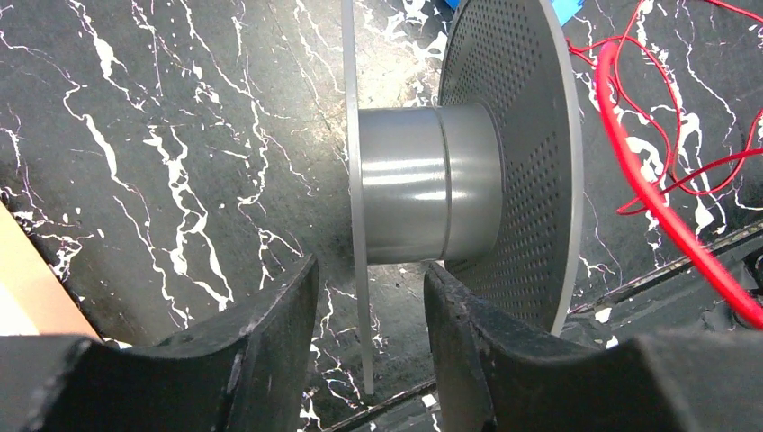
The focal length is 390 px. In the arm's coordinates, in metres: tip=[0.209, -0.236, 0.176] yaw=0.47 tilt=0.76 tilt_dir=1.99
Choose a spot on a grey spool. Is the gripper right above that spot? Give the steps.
Grey spool: pixel (467, 166)
Where the gripper would land: (367, 258)
Error right in the picture: about 0.039 m
Error up in the picture: about 0.039 m
Picture right, in the arm's axes = (cos(yaw), sin(yaw)) = (cos(0.47), sin(0.47)) = (0.892, 0.453)
Picture up, in the arm's axes = (-sin(yaw), cos(yaw)) = (-0.453, 0.892)
Move = error right * picture right + error up * picture up = 0.039 * (0.892, 0.453) + 0.039 * (-0.453, 0.892) = (0.017, 0.052) m
Target = tip + move = (0.209, -0.236) + (0.017, 0.052) = (0.226, -0.184) m
Distance to move = sqrt(0.017^2 + 0.052^2) = 0.055 m
Lined up (within 0.02 m)? 0.055 >= 0.02, so no
